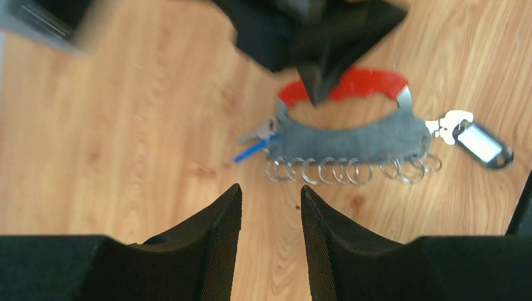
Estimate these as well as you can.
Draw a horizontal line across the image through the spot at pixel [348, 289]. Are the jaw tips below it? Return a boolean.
False.

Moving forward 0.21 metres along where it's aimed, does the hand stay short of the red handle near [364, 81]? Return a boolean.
False

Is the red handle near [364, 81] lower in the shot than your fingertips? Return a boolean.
False.

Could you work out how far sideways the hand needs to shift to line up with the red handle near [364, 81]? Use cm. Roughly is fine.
Right by 8 centimetres.

